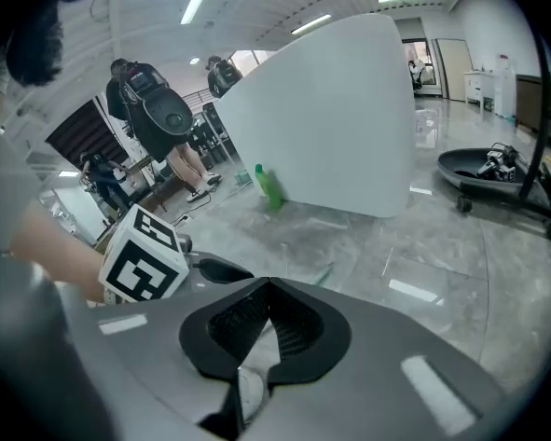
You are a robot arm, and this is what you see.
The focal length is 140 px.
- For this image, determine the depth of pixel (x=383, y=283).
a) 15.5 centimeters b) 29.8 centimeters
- b
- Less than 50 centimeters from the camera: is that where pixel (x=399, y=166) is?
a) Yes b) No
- a
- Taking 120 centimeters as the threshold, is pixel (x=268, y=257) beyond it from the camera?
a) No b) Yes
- a
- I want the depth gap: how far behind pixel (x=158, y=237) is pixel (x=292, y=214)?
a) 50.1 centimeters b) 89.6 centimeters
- a
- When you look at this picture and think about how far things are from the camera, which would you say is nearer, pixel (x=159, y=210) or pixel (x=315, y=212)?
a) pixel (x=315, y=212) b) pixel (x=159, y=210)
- a
